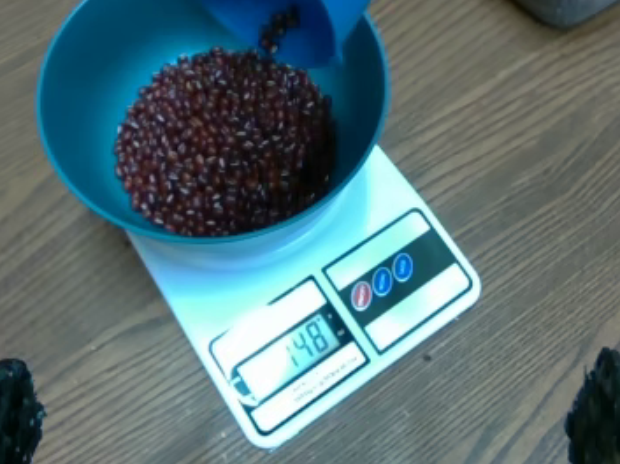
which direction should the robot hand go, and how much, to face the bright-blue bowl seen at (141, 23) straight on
The move is 98 mm to the left and 16 mm up.
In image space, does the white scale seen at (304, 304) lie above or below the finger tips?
In the camera image, the white scale seen at (304, 304) is above the finger tips.
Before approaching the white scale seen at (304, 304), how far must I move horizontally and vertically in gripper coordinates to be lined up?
The alignment correction needed for the white scale seen at (304, 304) in the gripper's own frame is 6 mm to the left and 119 mm down.
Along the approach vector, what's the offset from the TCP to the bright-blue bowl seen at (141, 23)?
Something like 257 mm.
